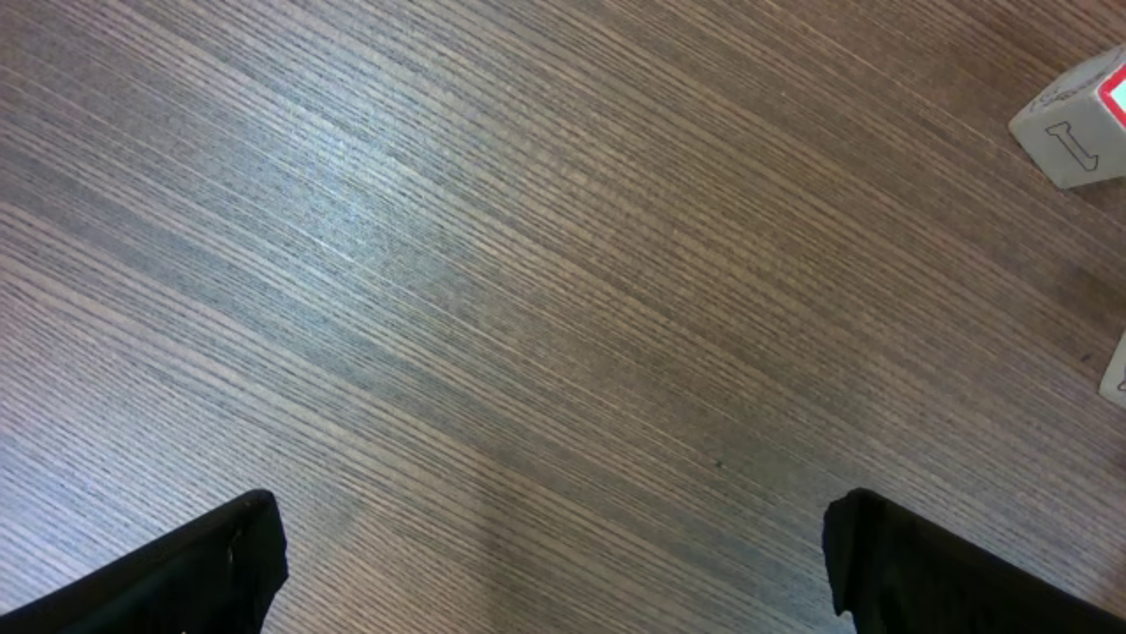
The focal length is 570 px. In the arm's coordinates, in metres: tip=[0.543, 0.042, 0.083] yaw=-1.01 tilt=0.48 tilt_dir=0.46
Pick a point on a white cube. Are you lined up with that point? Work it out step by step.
White cube: at (1068, 129)
Where the gripper would land: (547, 425)
Gap right in the picture ~ 0.161 m
Gap up in the picture ~ 0.096 m
Picture right, in the arm's axes = (cos(yaw), sin(yaw)) = (cos(-1.01), sin(-1.01)) = (0.532, -0.847)
Picture up, in the arm's axes = (-sin(yaw), cos(yaw)) = (0.847, 0.532)
Move = gap right * picture right + gap up * picture up = 0.161 * (0.532, -0.847) + 0.096 * (0.847, 0.532) = (0.167, -0.085) m
Target = tip + move = (0.543, 0.042) + (0.167, -0.085) = (0.710, -0.043) m
Distance to move = sqrt(0.167**2 + (-0.085)**2) = 0.187 m
Lined up (within 0.02 m)? 0.187 >= 0.02, so no
